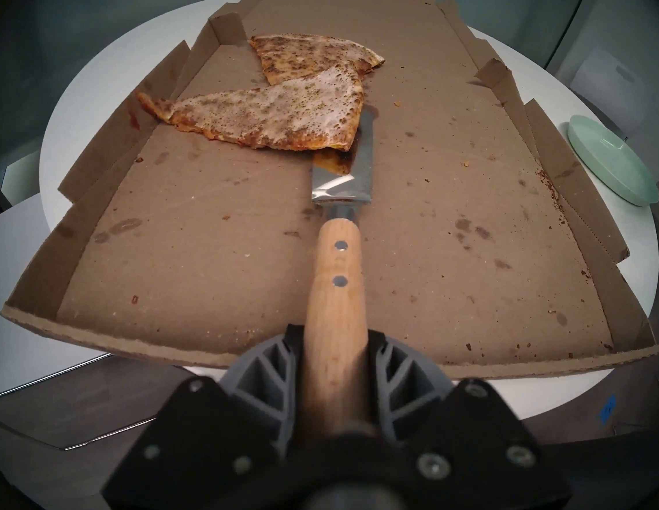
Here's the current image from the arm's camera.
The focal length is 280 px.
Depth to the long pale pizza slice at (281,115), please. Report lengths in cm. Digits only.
24.3
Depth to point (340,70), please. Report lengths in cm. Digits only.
25.4
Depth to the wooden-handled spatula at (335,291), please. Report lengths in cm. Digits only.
11.0
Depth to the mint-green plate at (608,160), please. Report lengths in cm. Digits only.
34.7
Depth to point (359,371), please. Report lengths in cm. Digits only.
9.3
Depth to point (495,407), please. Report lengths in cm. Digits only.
6.6
